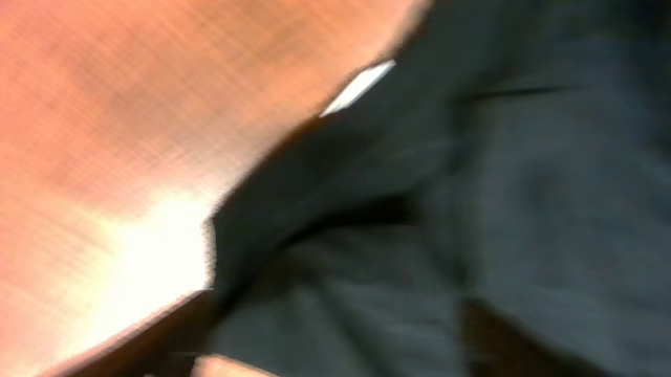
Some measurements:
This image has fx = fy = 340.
In the wrist view, how should the gripper be shifted to sit in line with the black garment at pixel (476, 187)? Reply in plain English.
The lateral and vertical move bringing the gripper in line with the black garment at pixel (476, 187) is 6.6 centimeters to the right and 0.3 centimeters up.
What advance is still needed to bring the fingertips level with the black garment at pixel (476, 187)? Reply in plain English.
Only counting the approach direction, the black garment at pixel (476, 187) is forward of the fingertip plane by 7.2 centimeters.
